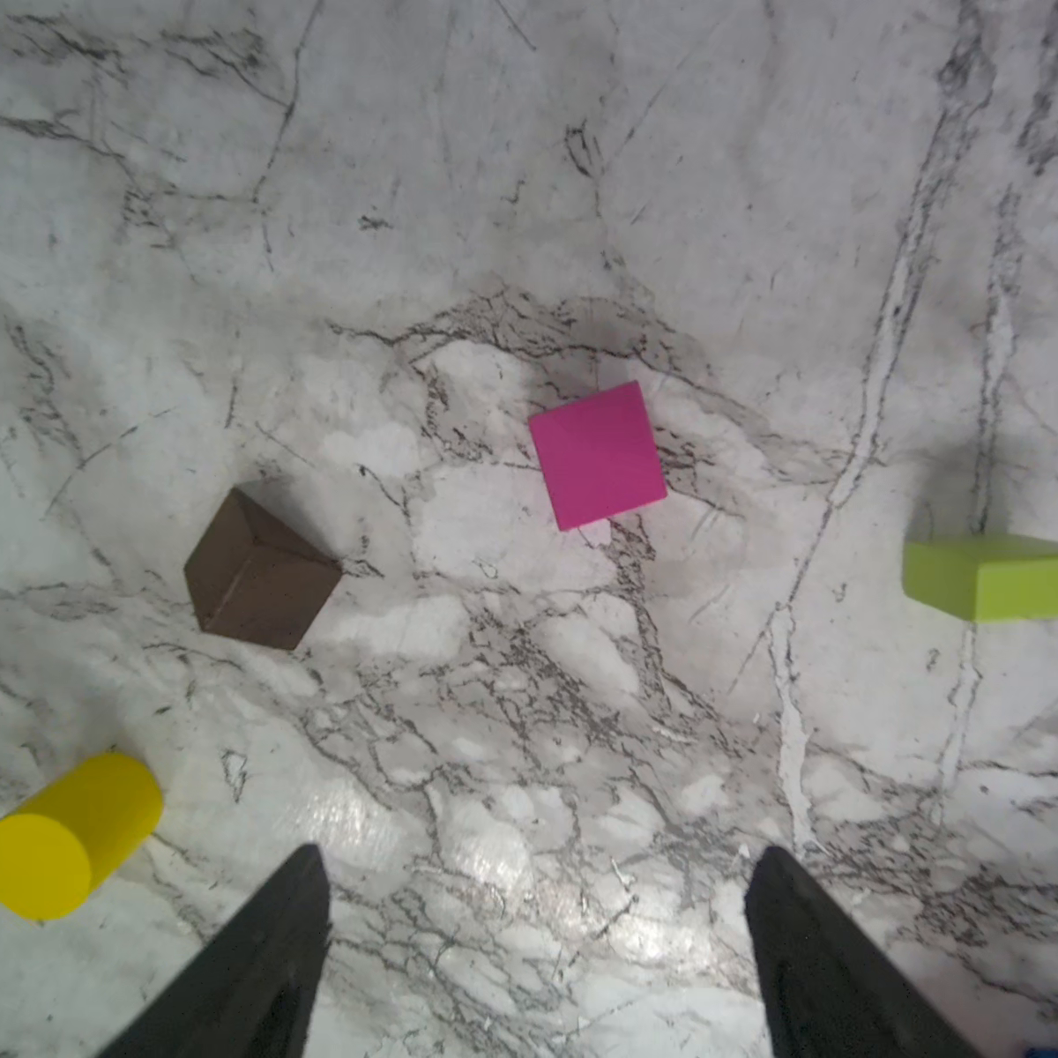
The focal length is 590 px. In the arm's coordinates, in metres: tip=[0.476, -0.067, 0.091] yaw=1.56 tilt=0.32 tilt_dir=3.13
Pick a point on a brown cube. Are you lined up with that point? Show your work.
Brown cube: pixel (261, 571)
Going straight down, the gripper lands at: (530, 680)
Error right in the picture ≈ -0.071 m
Error up in the picture ≈ 0.035 m
Picture right, in the arm's axes = (cos(yaw), sin(yaw)) = (cos(1.56), sin(1.56)) = (0.011, 1.000)
Picture up, in the arm's axes = (-sin(yaw), cos(yaw)) = (-1.000, 0.011)
Move = error right × picture right + error up × picture up = -0.071 × (0.011, 1.000) + 0.035 × (-1.000, 0.011) = (-0.036, -0.071) m
Goal = tip + move = (0.476, -0.067) + (-0.036, -0.071) = (0.440, -0.138) m
Length of the move = √((-0.036)² + (-0.071)²) = 0.080 m
Lined up (within 0.02 m)? 0.080 ≥ 0.02, so no
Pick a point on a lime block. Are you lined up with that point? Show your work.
Lime block: pixel (1002, 576)
Going straight down, the gripper lands at: (530, 680)
Error right in the picture ≈ 0.114 m
Error up in the picture ≈ 0.036 m
Picture right, in the arm's axes = (cos(yaw), sin(yaw)) = (cos(1.56), sin(1.56)) = (0.011, 1.000)
Picture up, in the arm's axes = (-sin(yaw), cos(yaw)) = (-1.000, 0.011)
Move = error right × picture right + error up × picture up = 0.114 × (0.011, 1.000) + 0.036 × (-1.000, 0.011) = (-0.035, 0.114) m
Goal = tip + move = (0.476, -0.067) + (-0.035, 0.114) = (0.441, 0.047) m
Length of the move = √((-0.035)² + 0.114²) = 0.119 m
Lined up (within 0.02 m)? 0.119 ≥ 0.02, so no
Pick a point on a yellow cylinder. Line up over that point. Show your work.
Yellow cylinder: pixel (69, 836)
Going straight down, the gripper lands at: (530, 680)
Error right in the picture ≈ -0.122 m
Error up in the picture ≈ -0.029 m
Picture right, in the arm's axes = (cos(yaw), sin(yaw)) = (cos(1.56), sin(1.56)) = (0.011, 1.000)
Picture up, in the arm's axes = (-sin(yaw), cos(yaw)) = (-1.000, 0.011)
Move = error right × picture right + error up × picture up = -0.122 × (0.011, 1.000) + (-0.029) × (-1.000, 0.011) = (0.028, -0.122) m
Goal = tip + move = (0.476, -0.067) + (0.028, -0.122) = (0.504, -0.189) m
Length of the move = √(0.028² + (-0.122)²) = 0.125 m
Lined up already (within 0.02 m)? 0.125 ≥ 0.02, so no
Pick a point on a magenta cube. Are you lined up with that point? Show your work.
Magenta cube: pixel (596, 455)
Going straight down, the gripper lands at: (530, 680)
Error right in the picture ≈ 0.018 m
Error up in the picture ≈ 0.063 m
Picture right, in the arm's axes = (cos(yaw), sin(yaw)) = (cos(1.56), sin(1.56)) = (0.011, 1.000)
Picture up, in the arm's axes = (-sin(yaw), cos(yaw)) = (-1.000, 0.011)
Move = error right × picture right + error up × picture up = 0.018 × (0.011, 1.000) + 0.063 × (-1.000, 0.011) = (-0.063, 0.019) m
Goal = tip + move = (0.476, -0.067) + (-0.063, 0.019) = (0.413, -0.048) m
Length of the move = √((-0.063)² + 0.019²) = 0.066 m
Lined up (within 0.02 m)? 0.066 ≥ 0.02, so no
